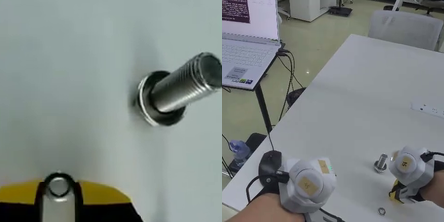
the depth at the small washer seen at (x=60, y=187), in millimeters? Just the number.
=> 130
What is the depth value of the spot at (x=10, y=0), in millimeters? Just the number.
=> 143
the depth at the spot at (x=93, y=144), in millimeters? Just the number.
=> 140
Estimate the distance between the camera and the spot at (x=197, y=59). Answer in millimeters. Just the number.
=> 92
Give me the range from the camera to the spot at (x=57, y=170). Answer in millimeters. Just the number.
=> 132
From this vantage point, how far off is the spot at (x=56, y=115), in millimeters? Just the number.
=> 138
Please tell me the depth of the spot at (x=68, y=14) as seen from the camera. Answer in millimeters. Just the number.
=> 152
